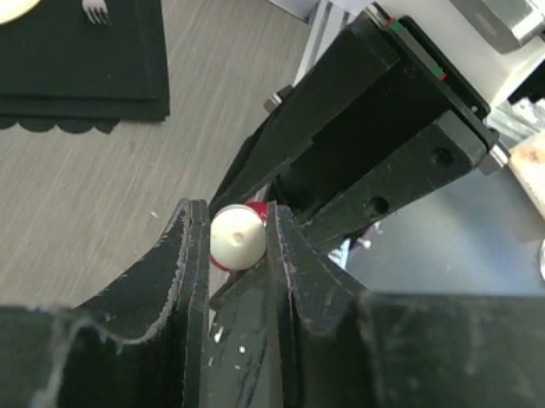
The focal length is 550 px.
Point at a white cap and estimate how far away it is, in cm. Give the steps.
Position in the image: (238, 245)
Edge pixels: (237, 205), (237, 270)
Apparent span = 270 - 205 = 65 px
Real span ≈ 1.9 cm
Distance from the camera = focal length * real span / apparent span = 550 * 1.9 / 65 = 16.1 cm
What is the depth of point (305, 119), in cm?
21.2
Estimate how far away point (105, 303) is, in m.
0.08
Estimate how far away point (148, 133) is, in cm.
59.8
